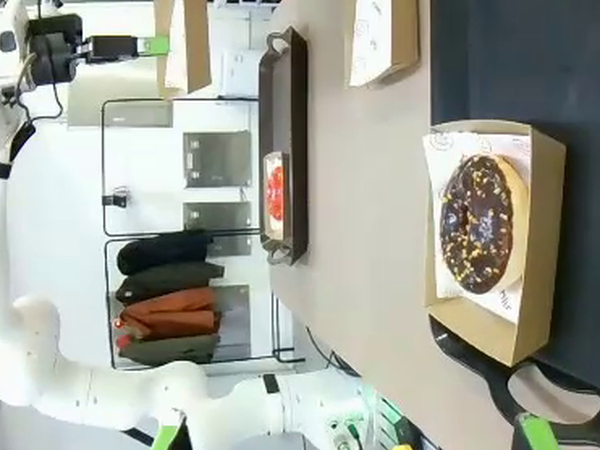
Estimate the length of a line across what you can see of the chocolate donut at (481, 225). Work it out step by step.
True size ≈ 8.9 cm
Edge pixels: (483, 156), (483, 292)
Size in the image = 292 − 156 = 136 px
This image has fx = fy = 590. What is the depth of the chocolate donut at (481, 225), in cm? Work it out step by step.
Depth = focal length × true size ÷ size in the image = 590 × 8.9 ÷ 136 = 38.6 cm
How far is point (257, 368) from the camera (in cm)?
450.4
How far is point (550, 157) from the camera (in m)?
0.32
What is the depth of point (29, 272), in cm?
374.2
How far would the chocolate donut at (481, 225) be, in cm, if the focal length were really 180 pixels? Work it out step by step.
Depth = focal length × true size ÷ size in the image = 180 × 8.9 ÷ 136 = 11.8 cm
